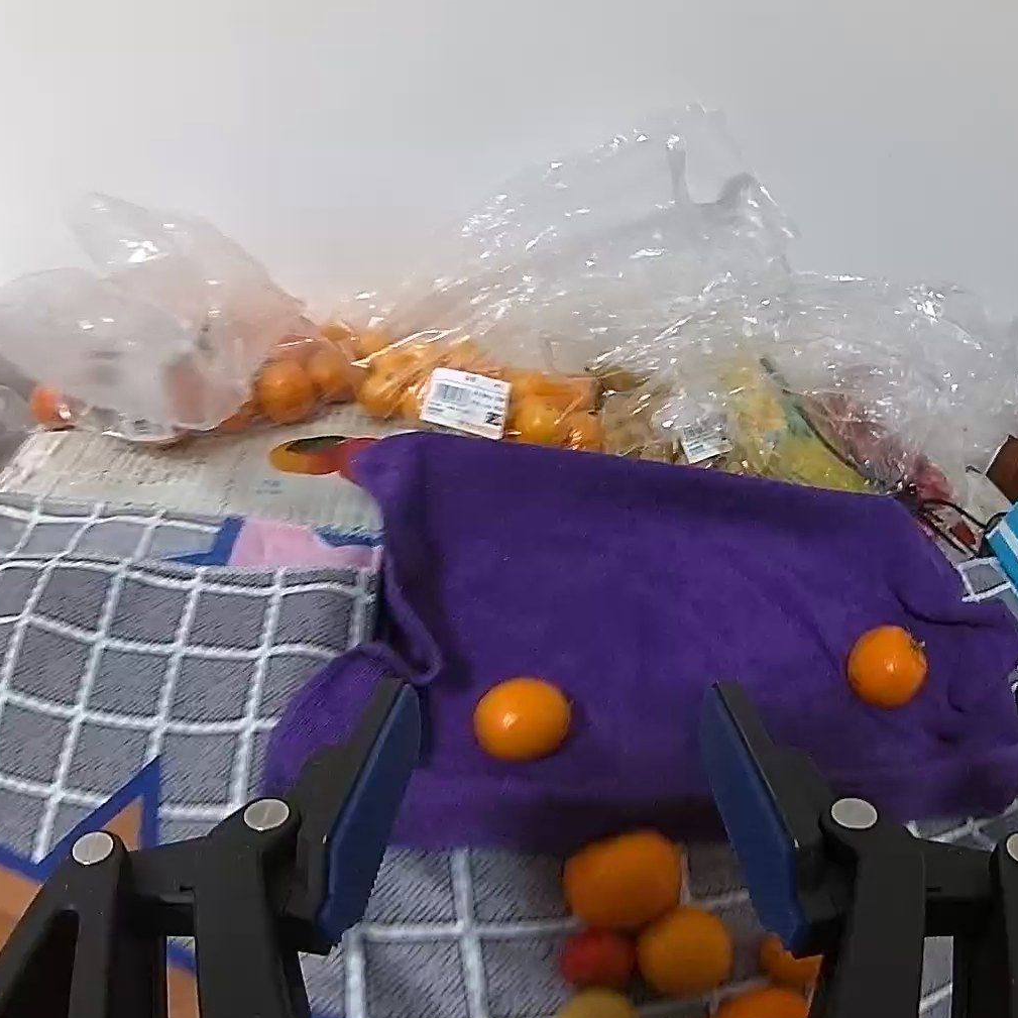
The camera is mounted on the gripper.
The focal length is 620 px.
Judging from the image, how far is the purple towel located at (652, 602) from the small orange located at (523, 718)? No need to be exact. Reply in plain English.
Around 5 inches, point to point.
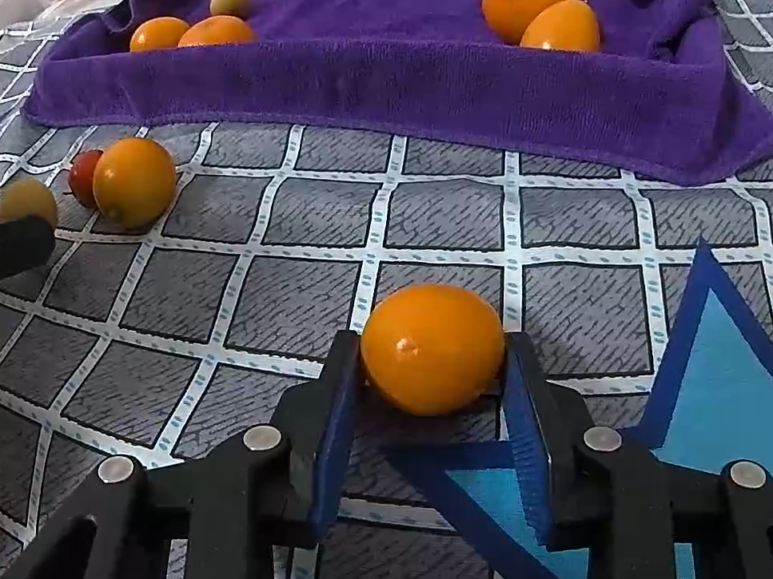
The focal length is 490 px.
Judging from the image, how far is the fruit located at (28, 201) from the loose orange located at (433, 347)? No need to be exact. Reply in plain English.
Around 6 inches, point to point.
